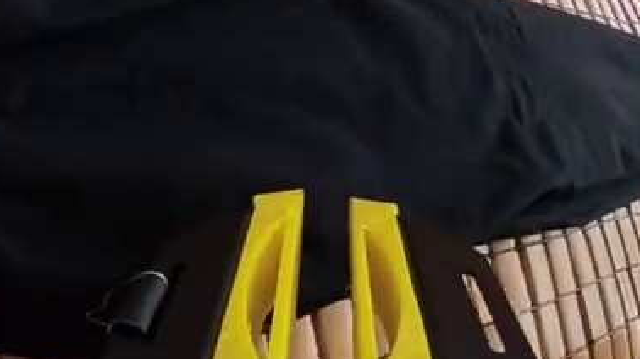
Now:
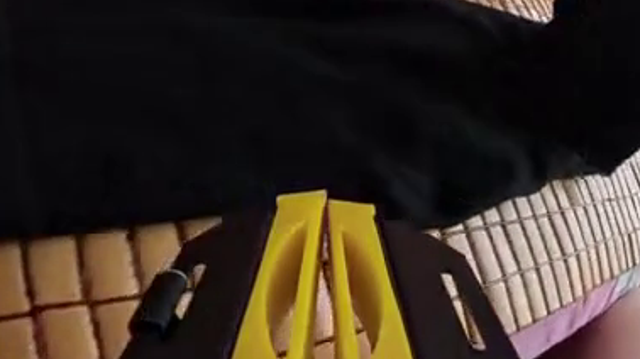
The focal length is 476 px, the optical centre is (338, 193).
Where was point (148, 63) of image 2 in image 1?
[329, 138]
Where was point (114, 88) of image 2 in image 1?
[301, 168]
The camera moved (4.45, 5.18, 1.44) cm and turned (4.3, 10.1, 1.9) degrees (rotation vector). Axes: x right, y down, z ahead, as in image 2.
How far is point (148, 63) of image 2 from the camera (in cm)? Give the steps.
Match in image 1: (329, 138)
Lens distortion: too large to triangulate
Depth by eye ≈ 20.7 cm
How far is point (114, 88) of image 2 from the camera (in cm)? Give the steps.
Match in image 1: (301, 168)
Lens distortion: too large to triangulate
Depth by eye ≈ 19.3 cm
